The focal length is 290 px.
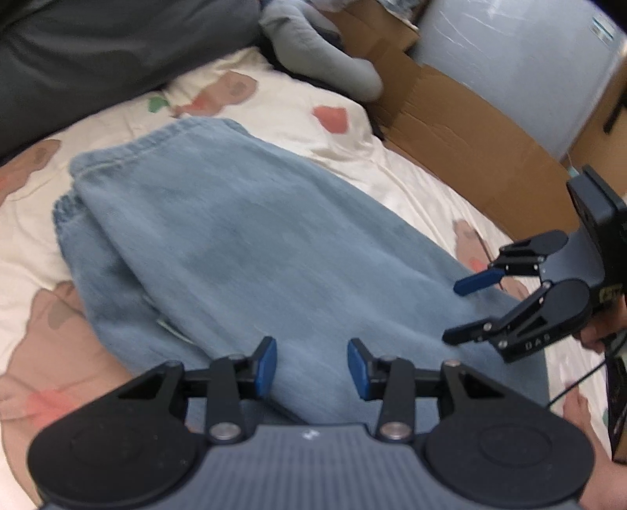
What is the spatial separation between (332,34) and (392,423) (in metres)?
0.711

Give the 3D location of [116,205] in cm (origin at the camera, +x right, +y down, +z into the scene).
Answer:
(-11.7, -4.5, 14.5)

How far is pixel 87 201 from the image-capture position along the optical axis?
0.132 metres

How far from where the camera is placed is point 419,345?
205 mm

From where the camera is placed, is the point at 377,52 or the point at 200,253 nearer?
the point at 200,253

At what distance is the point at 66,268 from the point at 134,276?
88 millimetres

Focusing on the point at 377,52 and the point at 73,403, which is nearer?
the point at 73,403

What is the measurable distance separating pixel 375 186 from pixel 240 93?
0.246m

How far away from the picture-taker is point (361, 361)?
0.373 feet

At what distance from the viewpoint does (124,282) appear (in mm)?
142

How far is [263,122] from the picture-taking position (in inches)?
14.16

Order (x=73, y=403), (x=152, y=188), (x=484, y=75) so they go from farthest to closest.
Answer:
(x=484, y=75) > (x=152, y=188) > (x=73, y=403)

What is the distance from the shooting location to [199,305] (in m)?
0.158

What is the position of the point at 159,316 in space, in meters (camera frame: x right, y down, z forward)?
(-0.086, 0.021, 0.150)

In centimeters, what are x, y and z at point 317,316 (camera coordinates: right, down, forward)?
(0.4, 2.4, 19.4)

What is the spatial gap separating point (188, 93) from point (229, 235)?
325mm

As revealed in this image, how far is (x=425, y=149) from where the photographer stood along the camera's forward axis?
605mm

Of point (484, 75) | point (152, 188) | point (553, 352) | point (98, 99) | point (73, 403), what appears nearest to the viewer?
point (73, 403)

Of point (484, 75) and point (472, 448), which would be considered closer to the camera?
point (472, 448)

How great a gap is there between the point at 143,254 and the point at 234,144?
136 millimetres

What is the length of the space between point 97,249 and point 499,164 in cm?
71.0

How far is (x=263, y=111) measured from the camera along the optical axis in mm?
366

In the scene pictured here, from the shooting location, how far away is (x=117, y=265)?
141 mm
